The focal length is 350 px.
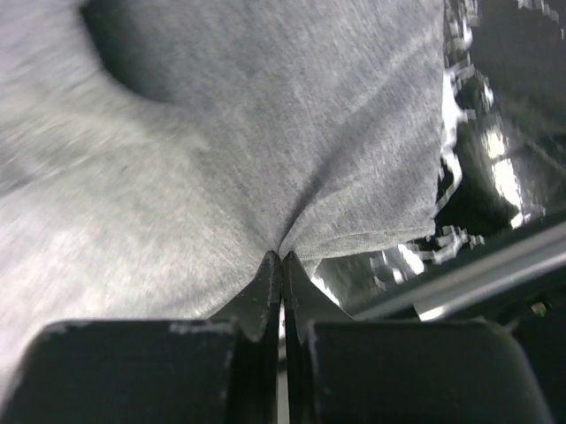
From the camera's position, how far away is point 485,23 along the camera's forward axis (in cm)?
12.6

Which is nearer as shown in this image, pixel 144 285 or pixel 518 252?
pixel 144 285

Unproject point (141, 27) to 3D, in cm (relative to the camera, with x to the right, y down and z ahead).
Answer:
(-5.1, -6.6, 12.0)

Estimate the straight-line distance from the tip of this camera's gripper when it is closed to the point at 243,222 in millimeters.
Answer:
27

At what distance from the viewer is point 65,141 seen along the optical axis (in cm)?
13.2

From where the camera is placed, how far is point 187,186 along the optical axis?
0.494ft

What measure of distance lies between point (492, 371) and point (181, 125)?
13.3 cm

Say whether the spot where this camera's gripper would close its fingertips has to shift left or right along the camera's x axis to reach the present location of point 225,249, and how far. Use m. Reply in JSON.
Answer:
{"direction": "left", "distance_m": 0.028}

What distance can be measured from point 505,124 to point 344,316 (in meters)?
0.127

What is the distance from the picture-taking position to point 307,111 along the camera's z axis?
14.1 cm

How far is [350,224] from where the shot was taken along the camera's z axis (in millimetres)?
157

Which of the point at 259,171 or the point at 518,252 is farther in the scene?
the point at 518,252

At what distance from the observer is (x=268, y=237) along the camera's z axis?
16.4 centimetres

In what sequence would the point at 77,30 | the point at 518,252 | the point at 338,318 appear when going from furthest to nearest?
1. the point at 518,252
2. the point at 77,30
3. the point at 338,318

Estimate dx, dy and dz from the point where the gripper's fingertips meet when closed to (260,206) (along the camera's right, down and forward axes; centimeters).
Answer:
(-1.0, -2.4, 0.9)

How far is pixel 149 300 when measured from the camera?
0.174m

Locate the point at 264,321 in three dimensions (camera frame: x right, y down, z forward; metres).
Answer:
(-0.005, 0.024, 0.078)

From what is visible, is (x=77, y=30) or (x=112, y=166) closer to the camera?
(x=77, y=30)

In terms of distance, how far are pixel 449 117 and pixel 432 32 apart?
1.42 inches

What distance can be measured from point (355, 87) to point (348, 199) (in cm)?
4.6

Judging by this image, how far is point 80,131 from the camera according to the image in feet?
0.428

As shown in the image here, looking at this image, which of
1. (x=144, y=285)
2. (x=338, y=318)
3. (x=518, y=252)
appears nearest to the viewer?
(x=338, y=318)

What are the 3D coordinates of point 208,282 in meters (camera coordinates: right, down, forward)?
(-0.039, 0.033, 0.173)

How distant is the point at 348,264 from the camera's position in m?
0.195

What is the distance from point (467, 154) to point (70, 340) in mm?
169

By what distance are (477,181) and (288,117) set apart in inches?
3.93

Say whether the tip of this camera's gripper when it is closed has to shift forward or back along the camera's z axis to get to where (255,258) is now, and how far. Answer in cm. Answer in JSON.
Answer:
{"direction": "forward", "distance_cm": 2.1}
